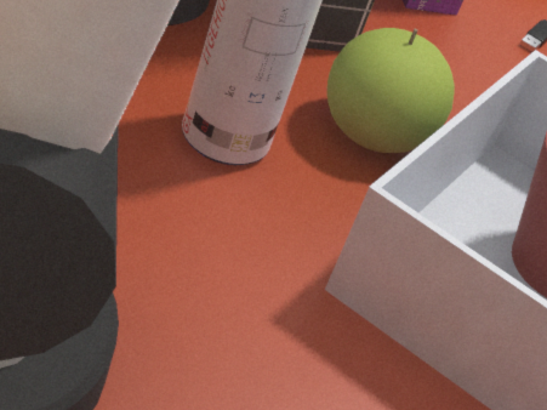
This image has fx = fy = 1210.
depth to the can at column 256, row 41: 633mm
nearest to cam (the plug at column 539, row 35|the point at column 40, row 206): The point at column 40, row 206
foreground pick, the point at column 387, row 256 vs the point at column 414, row 5: The point at column 387, row 256
